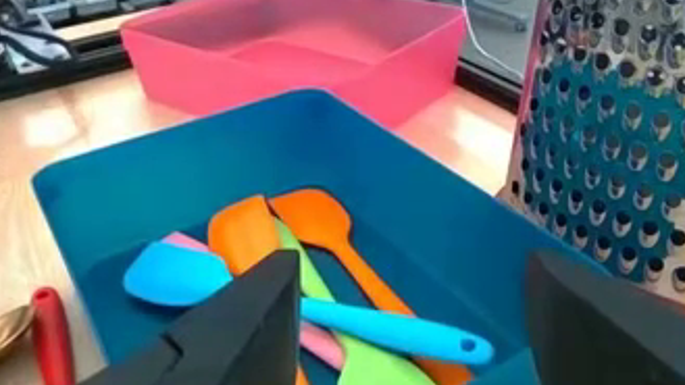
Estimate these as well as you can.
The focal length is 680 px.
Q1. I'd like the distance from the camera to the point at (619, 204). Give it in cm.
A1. about 31.0 cm

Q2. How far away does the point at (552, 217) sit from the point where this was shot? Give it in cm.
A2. about 34.5 cm

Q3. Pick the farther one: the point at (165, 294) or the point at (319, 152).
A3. the point at (319, 152)

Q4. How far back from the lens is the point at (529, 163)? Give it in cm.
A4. about 35.1 cm

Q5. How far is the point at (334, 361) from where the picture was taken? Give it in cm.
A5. about 31.5 cm

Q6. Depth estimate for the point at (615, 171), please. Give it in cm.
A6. about 30.7 cm

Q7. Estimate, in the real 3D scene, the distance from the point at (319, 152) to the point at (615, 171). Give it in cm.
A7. about 19.9 cm

